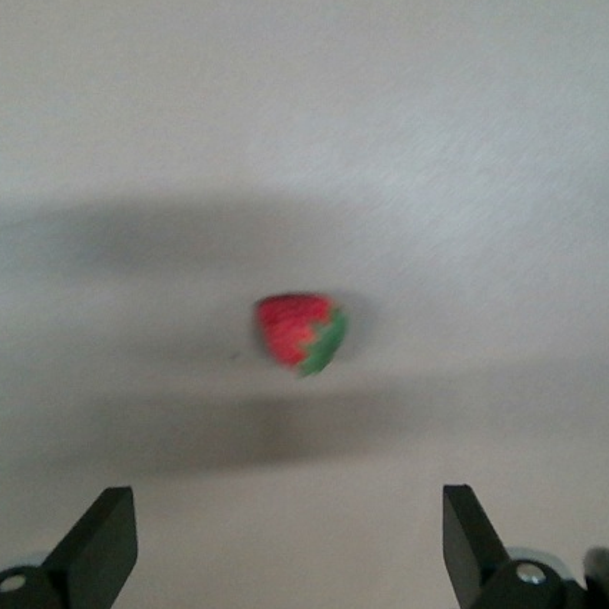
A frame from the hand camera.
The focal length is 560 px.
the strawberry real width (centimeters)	3.2
